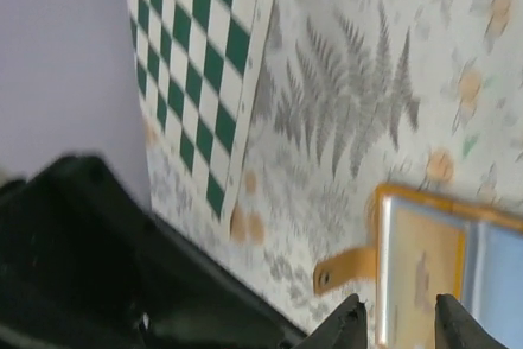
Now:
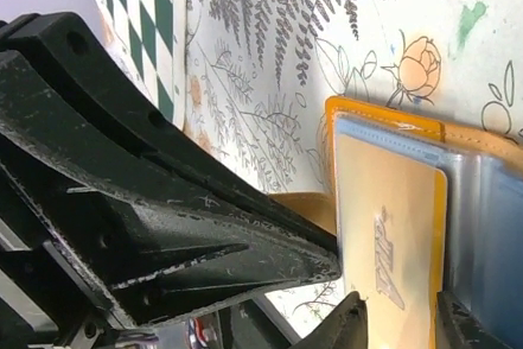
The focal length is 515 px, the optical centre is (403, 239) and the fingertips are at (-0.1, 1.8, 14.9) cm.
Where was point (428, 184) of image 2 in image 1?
[454, 239]
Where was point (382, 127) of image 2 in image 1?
[415, 203]
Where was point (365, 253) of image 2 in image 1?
[406, 279]
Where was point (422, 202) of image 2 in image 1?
[449, 250]
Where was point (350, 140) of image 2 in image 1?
[397, 210]
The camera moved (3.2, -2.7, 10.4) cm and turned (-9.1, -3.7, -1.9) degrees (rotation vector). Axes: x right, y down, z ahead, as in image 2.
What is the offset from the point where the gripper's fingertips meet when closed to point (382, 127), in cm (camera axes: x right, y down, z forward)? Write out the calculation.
Match in image 1: (415, 203)
Lens distortion: small
Corrected for the turn = (415, 203) rotated by (9.1, 3.7, 1.9) degrees = (452, 120)
Parallax in x = 452 - 382 = 70 px
Pixels from centre = 452 - 403 = 49 px
Depth = (focal length * move right - pixels from centre * move ahead) / parallax = (515 * 3.2 - 49 * 10.4) / 70 = (1648 - 509.6) / 70 = 1138.4 / 70 = 16.3 cm
Right of the camera = (x - centre x) * depth / focal length = (382 - 403) * 16.3 / 515 = -0.7 cm
Down from the camera = (y - centre y) * depth / focal length = (127 - 239) * 16.3 / 515 = -3.5 cm
From the fingertips = (right, down, depth) - fingertips = (-0.7, -3.5, 16.3) - (-0.1, 1.8, 14.9) = (-0.6, -5.3, 1.4) cm
Is that point where the fingertips would close? no
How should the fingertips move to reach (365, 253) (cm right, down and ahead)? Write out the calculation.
Match in image 1: (406, 279)
Lens distortion: small
Corrected for the turn = (406, 279) rotated by (9.1, 3.7, 1.9) degrees = (439, 198)
Parallax in x = 439 - 365 = 74 px
Pixels from centre = 439 - 403 = 36 px
Depth = (focal length * move right - pixels from centre * move ahead) / parallax = (515 * 3.2 - 36 * 10.4) / 74 = (1648 - 374.4) / 74 = 1273.6 / 74 = 17.2 cm
Right of the camera = (x - centre x) * depth / focal length = (365 - 403) * 17.2 / 515 = -1.3 cm
Down from the camera = (y - centre y) * depth / focal length = (253 - 239) * 17.2 / 515 = 0.5 cm
From the fingertips = (right, down, depth) - fingertips = (-1.3, 0.5, 17.2) - (-0.1, 1.8, 14.9) = (-1.2, -1.3, 2.3) cm
Is that point where the fingertips would close? no
